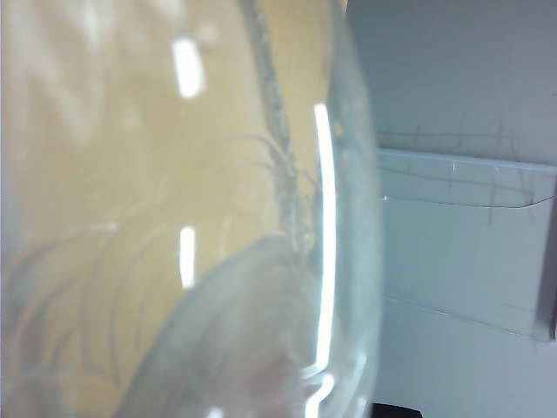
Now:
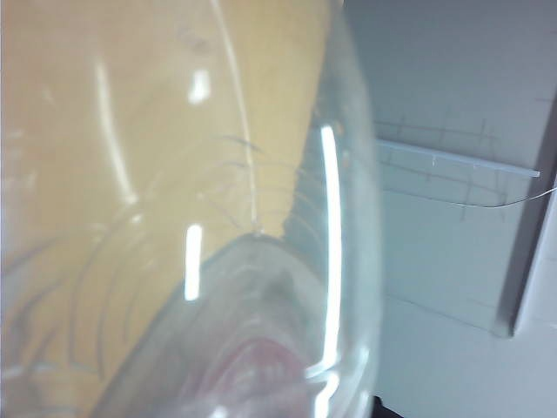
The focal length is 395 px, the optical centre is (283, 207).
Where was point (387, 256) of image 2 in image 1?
[415, 266]
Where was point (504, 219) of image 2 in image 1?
[533, 219]
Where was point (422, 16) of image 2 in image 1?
[428, 25]
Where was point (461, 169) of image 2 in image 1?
[483, 172]
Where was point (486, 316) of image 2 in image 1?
[525, 321]
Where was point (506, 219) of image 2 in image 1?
[535, 219]
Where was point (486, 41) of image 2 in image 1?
[495, 42]
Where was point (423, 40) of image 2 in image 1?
[431, 48]
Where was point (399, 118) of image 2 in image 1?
[414, 127]
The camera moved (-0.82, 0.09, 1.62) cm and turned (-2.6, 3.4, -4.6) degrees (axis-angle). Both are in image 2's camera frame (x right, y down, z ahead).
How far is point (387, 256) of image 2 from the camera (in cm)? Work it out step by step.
Same point in image 1: (415, 266)
Lens distortion: small
With the camera's turn undone = (415, 266) rotated by (2.6, -3.4, 4.6) degrees = (384, 256)
Parallax in x = 384 - 387 = -3 px, too small to triangulate
Estimated depth: about 169.3 cm
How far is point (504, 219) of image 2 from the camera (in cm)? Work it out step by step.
Same point in image 1: (533, 219)
Lens distortion: small
With the camera's turn undone = (533, 219) rotated by (2.6, -3.4, 4.6) degrees = (500, 219)
Parallax in x = 500 - 504 = -4 px, too small to triangulate
Estimated depth: about 156.3 cm
